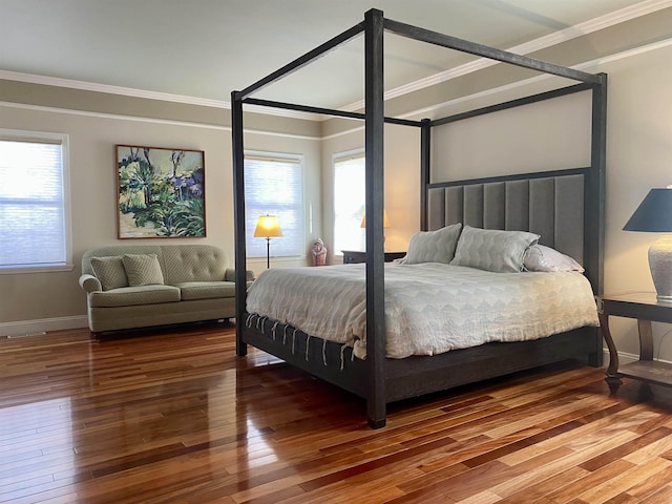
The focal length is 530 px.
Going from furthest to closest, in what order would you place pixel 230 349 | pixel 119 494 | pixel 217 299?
pixel 217 299 → pixel 230 349 → pixel 119 494

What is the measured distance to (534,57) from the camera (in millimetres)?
4516

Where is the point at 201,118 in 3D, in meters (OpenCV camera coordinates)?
(-1.66, -1.65, 6.47)

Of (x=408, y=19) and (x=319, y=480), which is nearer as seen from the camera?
(x=319, y=480)

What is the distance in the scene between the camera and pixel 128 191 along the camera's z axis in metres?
6.00

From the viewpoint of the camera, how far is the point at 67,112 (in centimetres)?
565

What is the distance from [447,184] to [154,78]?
3231 millimetres

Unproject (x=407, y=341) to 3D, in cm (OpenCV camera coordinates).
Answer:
(39, 49, 288)

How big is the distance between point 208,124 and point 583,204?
4.45 m

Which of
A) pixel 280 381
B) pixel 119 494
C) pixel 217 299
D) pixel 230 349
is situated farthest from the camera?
pixel 217 299

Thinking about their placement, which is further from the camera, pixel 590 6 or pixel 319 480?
pixel 590 6

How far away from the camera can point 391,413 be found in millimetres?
3039

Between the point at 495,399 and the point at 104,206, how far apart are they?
4.68 metres

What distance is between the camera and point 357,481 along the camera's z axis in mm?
2223

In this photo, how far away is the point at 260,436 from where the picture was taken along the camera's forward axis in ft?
8.86

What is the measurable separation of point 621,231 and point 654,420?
1539mm

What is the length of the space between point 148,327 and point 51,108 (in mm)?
2535

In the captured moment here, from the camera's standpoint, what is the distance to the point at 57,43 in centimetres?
443

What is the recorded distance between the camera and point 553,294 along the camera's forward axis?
11.8 ft

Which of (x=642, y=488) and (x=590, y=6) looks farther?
(x=590, y=6)

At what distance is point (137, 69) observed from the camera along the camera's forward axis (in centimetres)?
520

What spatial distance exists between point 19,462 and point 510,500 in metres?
2.18

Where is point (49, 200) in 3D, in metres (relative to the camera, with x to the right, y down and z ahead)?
(-3.06, -0.56, 5.62)
